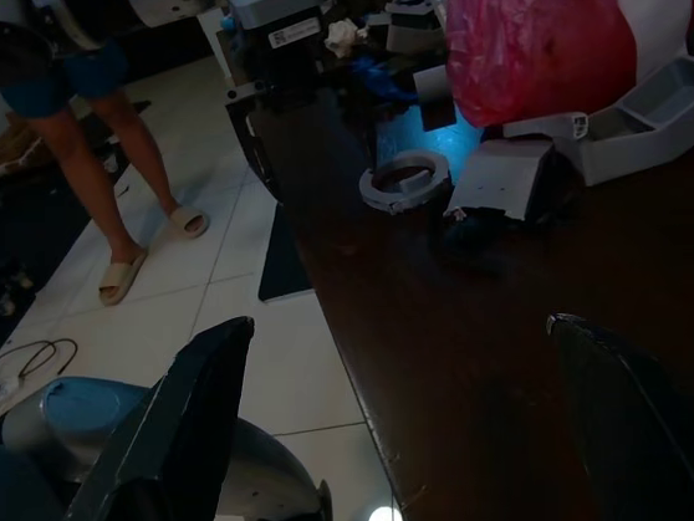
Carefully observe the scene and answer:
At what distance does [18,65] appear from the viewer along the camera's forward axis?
36.0 centimetres

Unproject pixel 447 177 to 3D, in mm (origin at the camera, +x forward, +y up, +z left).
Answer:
(365, 61, -73)

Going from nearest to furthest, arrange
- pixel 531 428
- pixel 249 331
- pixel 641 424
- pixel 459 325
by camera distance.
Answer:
pixel 641 424 → pixel 249 331 → pixel 531 428 → pixel 459 325

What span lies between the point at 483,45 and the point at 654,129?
5.08 inches

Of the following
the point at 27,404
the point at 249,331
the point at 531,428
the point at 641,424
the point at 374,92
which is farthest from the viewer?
the point at 374,92

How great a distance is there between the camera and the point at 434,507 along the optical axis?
0.665 ft

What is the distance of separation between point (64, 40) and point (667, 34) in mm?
417

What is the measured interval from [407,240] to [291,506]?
0.440 meters

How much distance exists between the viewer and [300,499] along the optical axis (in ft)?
2.044

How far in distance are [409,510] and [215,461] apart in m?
0.149

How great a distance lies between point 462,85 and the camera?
1.238ft

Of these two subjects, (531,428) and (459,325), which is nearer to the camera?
(531,428)

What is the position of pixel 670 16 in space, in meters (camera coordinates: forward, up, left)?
(0.324, 0.162, -0.216)

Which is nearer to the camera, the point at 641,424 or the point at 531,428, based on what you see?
the point at 641,424

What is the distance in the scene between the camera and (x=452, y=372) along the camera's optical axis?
0.245 meters

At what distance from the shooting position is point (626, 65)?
32.3cm

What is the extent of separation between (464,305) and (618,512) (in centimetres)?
19.8

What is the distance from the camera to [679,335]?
0.702 ft

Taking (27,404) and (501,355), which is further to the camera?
(27,404)

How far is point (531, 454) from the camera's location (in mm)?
203

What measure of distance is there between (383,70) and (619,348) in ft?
1.608

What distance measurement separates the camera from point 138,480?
2.54 inches

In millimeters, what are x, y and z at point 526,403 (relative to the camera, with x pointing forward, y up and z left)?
(220, -64, -80)
